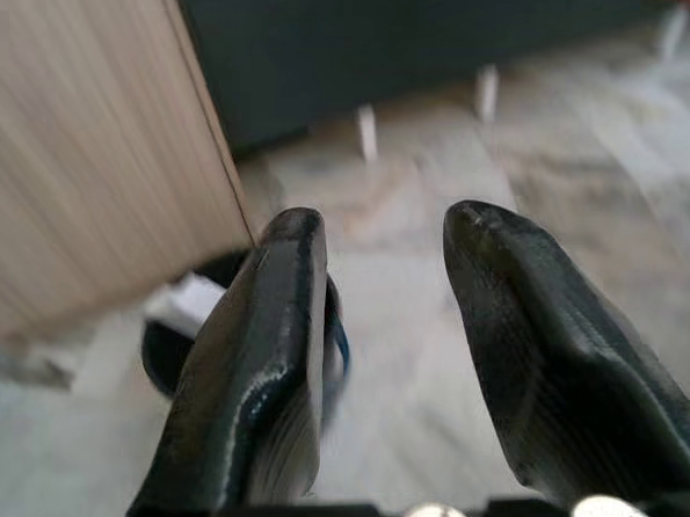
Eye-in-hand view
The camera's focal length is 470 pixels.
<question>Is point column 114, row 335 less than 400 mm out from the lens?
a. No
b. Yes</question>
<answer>a. No</answer>
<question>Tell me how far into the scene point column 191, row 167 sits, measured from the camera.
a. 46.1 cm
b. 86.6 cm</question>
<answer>b. 86.6 cm</answer>
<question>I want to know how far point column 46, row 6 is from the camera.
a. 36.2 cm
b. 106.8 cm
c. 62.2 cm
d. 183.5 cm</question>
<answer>c. 62.2 cm</answer>
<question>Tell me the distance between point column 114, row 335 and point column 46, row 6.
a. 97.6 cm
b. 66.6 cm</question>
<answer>b. 66.6 cm</answer>
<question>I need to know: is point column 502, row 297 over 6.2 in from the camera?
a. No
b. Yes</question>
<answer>a. No</answer>
